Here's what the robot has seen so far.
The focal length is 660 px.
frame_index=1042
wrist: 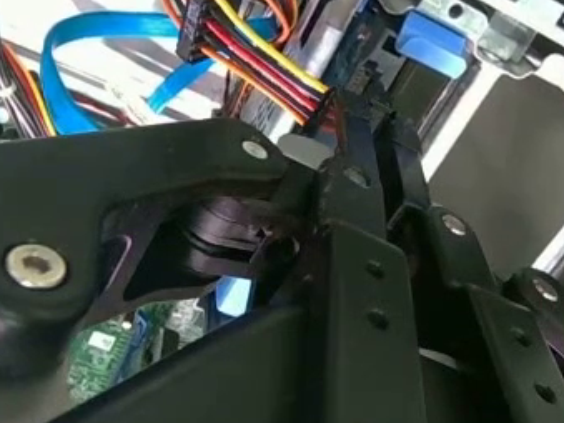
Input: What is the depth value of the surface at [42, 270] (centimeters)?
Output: 7.3 cm.
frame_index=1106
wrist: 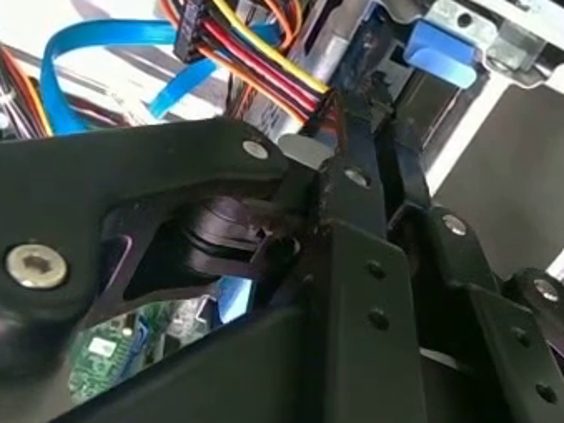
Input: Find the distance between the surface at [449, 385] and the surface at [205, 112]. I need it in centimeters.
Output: 25.3 cm.
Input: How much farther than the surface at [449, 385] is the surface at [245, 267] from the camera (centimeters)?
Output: 2.6 cm.
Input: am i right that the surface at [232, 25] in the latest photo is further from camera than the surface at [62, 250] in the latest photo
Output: Yes.
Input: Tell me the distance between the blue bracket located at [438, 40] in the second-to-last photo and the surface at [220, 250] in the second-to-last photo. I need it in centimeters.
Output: 7.5 cm.
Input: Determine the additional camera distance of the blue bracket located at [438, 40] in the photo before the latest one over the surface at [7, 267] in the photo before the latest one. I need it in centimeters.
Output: 8.0 cm.
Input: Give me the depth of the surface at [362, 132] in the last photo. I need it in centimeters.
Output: 14.4 cm.
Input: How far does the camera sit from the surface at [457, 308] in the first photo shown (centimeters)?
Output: 10.4 cm.
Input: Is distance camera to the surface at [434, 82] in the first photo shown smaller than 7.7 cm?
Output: No.
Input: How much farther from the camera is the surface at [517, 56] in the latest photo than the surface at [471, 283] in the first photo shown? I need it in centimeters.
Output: 4.4 cm.
